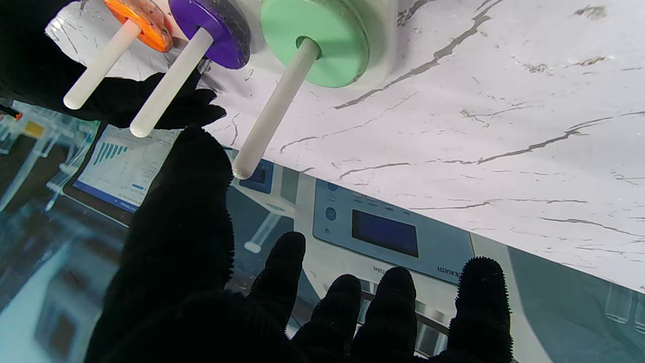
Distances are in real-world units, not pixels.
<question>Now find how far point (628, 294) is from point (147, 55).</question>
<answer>~72.8 centimetres.</answer>
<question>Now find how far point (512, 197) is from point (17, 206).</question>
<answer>~117.5 centimetres.</answer>
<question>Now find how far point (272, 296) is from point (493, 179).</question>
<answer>~18.7 centimetres.</answer>
